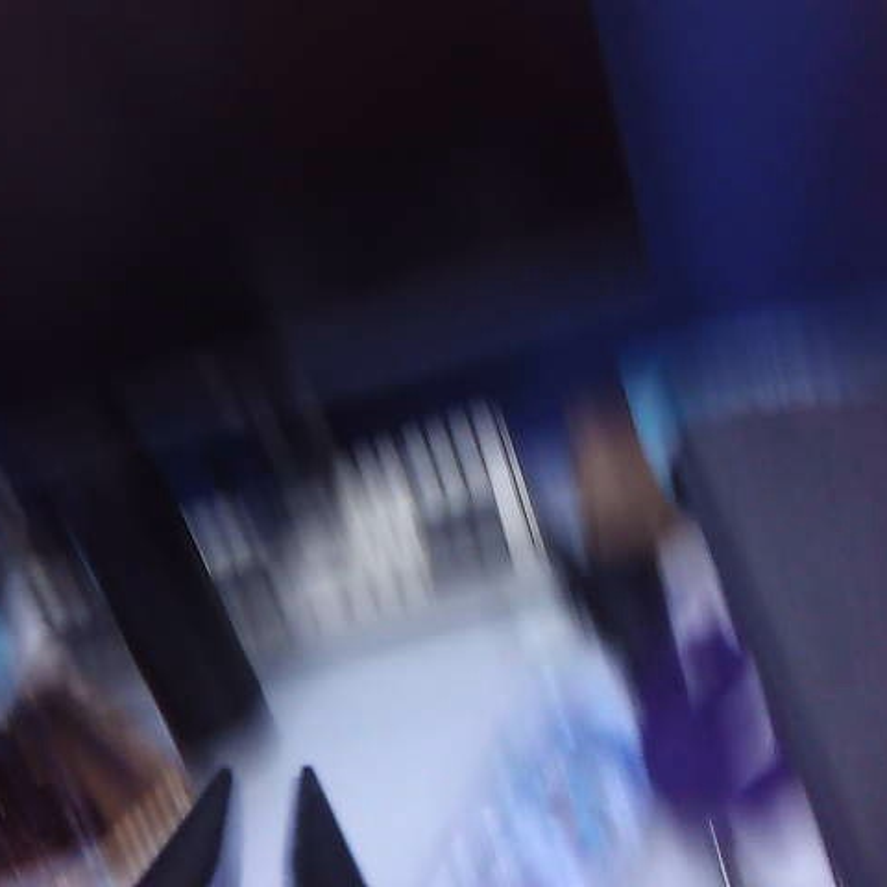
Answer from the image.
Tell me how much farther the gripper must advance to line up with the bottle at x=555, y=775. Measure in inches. 9.2 inches
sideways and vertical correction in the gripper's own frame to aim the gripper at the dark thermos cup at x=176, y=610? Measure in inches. Left by 4.0 inches / down by 11.0 inches
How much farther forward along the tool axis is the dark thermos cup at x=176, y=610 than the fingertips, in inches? 12.7 inches
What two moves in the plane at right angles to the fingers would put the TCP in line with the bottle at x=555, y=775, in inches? Right by 4.6 inches / down by 12.1 inches
